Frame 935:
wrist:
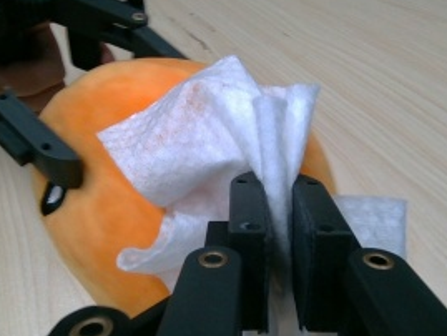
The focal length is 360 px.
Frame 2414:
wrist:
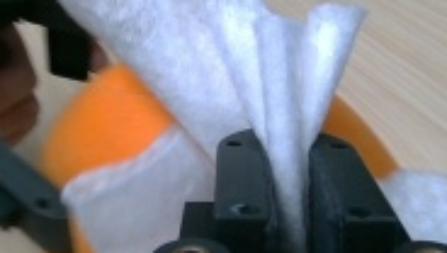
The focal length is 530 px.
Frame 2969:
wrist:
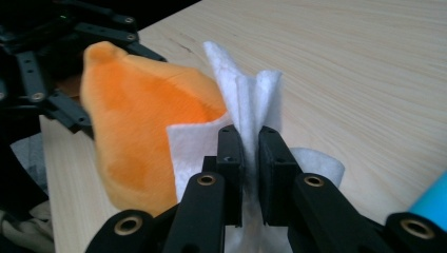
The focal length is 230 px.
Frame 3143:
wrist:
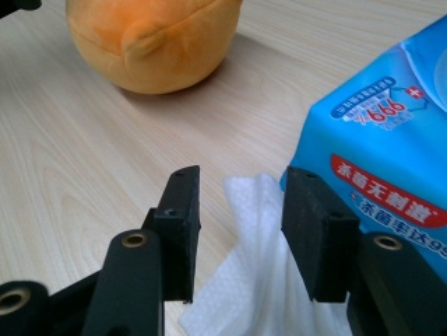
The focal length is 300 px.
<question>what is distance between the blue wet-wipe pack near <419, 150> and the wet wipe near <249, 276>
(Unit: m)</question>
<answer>roughly 0.092 m</answer>
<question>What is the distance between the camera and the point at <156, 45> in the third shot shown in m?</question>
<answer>roughly 0.456 m</answer>
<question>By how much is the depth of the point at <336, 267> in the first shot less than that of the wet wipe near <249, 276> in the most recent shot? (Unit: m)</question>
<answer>0.077 m</answer>
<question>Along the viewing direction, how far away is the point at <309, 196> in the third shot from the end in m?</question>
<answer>roughly 0.093 m</answer>
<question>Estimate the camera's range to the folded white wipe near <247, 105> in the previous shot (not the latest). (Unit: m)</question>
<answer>roughly 0.096 m</answer>
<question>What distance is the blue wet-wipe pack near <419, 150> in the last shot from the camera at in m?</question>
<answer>roughly 0.115 m</answer>
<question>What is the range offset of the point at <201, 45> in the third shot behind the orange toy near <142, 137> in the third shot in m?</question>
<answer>roughly 0.302 m</answer>
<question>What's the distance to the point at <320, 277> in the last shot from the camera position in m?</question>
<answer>roughly 0.074 m</answer>
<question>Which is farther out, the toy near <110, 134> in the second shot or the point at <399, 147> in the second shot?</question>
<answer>the point at <399, 147> in the second shot</answer>
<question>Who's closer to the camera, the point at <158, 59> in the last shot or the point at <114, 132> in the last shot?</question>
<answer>the point at <158, 59> in the last shot</answer>
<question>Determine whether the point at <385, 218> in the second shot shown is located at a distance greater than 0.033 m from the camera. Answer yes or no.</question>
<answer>yes</answer>
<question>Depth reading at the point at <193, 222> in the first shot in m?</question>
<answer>roughly 0.112 m</answer>
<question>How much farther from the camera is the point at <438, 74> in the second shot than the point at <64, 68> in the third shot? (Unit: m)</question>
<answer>0.119 m</answer>
